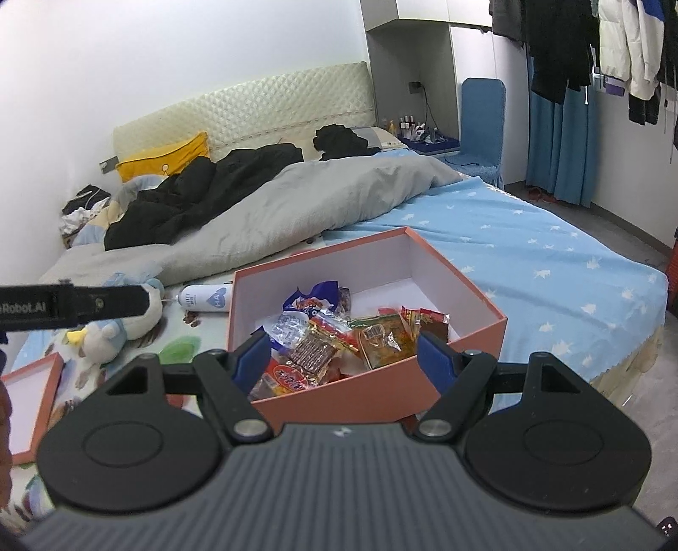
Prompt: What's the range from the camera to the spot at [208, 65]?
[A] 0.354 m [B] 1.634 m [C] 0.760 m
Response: B

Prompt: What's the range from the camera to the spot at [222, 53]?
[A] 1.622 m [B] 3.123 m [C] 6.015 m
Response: A

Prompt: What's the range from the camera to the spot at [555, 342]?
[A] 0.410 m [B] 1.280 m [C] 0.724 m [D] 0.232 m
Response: A

